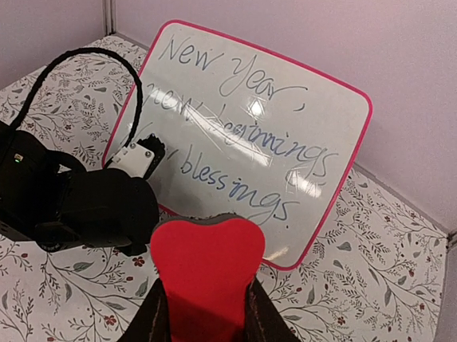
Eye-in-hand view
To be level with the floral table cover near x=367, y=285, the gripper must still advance 16.9 cm.
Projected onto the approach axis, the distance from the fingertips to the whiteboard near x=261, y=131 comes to 27.7 cm.
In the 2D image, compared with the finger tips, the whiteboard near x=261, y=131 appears higher.
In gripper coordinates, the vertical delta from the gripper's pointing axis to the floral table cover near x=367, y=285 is 28.0 cm down.
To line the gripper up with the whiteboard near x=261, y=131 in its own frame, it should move 7.9 cm to the right and 4.5 cm down.
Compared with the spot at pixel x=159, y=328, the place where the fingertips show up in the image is higher.
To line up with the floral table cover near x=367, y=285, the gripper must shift right.
